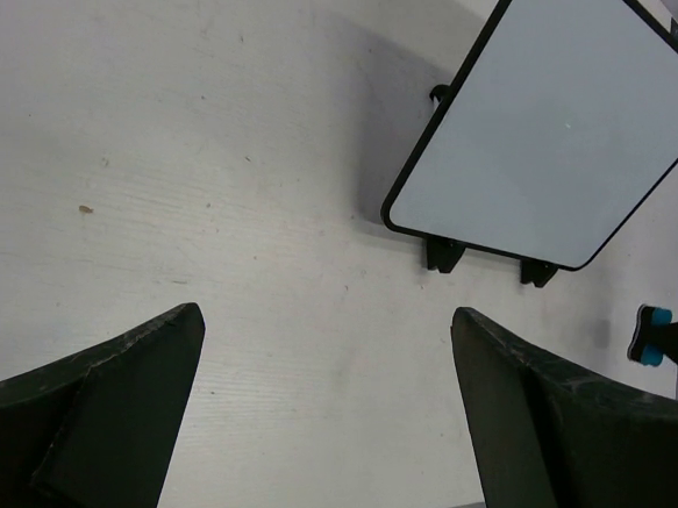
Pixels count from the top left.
distance camera the spot at x=414, y=274
Use meters. 0.400
distance camera the spot at x=298, y=121
Use meters. 0.337
distance camera the spot at x=492, y=464
Use meters. 0.109
